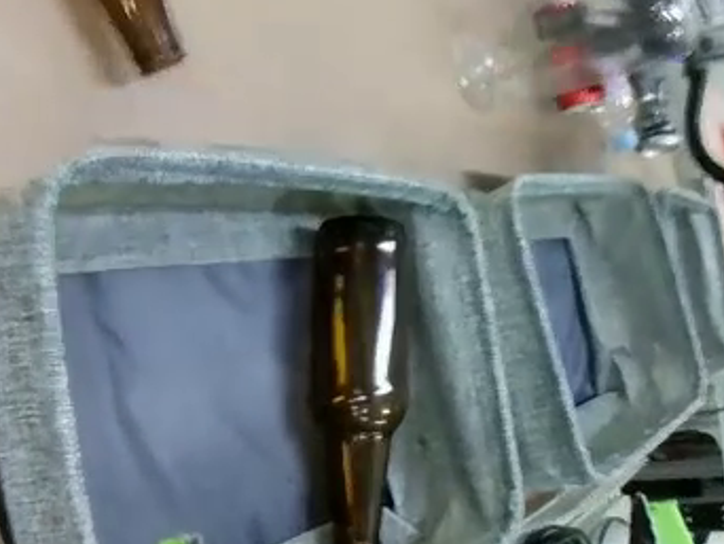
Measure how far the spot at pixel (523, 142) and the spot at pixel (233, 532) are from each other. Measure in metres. About 0.484 m.
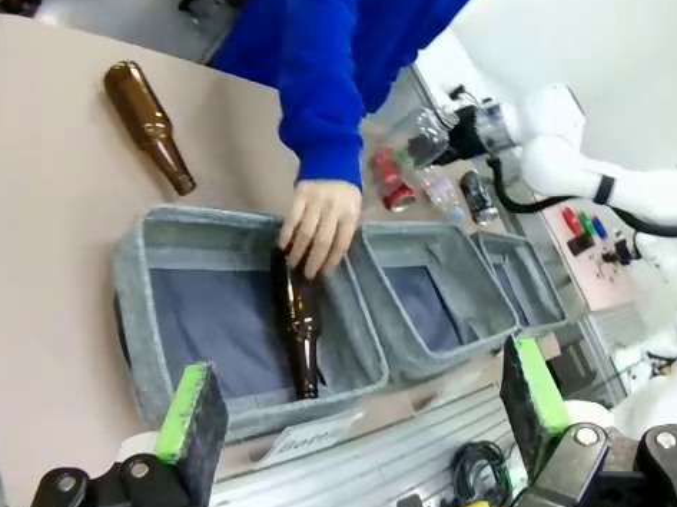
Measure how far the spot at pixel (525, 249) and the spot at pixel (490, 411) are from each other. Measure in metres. About 0.384 m.
